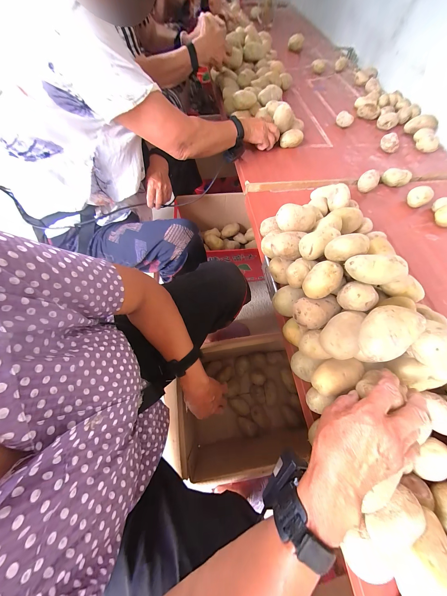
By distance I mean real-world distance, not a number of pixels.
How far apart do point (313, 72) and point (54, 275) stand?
4.714 ft

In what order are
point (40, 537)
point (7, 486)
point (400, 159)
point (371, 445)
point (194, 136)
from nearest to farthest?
point (7, 486) < point (40, 537) < point (371, 445) < point (194, 136) < point (400, 159)

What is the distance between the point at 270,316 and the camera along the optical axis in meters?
0.801

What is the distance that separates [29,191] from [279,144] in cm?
71.4

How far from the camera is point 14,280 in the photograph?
16.4cm

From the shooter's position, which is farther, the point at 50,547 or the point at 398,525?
the point at 398,525

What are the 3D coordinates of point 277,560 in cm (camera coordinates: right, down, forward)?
(5.2, 25.1, 18.6)

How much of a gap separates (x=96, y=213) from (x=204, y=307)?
0.392 metres

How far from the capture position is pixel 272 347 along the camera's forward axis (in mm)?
655

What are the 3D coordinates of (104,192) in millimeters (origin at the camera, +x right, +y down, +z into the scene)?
(-310, -274, 503)

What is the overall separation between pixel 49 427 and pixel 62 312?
0.106m

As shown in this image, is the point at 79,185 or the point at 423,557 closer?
the point at 423,557

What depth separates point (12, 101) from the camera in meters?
0.340

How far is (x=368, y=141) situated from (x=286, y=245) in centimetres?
72.4

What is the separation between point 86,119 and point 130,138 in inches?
3.52

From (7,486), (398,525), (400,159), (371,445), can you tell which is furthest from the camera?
(400,159)

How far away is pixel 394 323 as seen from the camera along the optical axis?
0.241 m

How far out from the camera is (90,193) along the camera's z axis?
18.61 inches

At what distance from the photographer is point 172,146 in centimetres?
45.1

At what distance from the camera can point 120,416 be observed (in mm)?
238

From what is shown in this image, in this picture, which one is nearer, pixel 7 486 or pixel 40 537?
pixel 7 486

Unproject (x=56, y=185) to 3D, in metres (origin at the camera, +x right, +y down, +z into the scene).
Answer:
(-0.381, -0.257, 0.442)

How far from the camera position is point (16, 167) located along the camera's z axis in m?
0.409
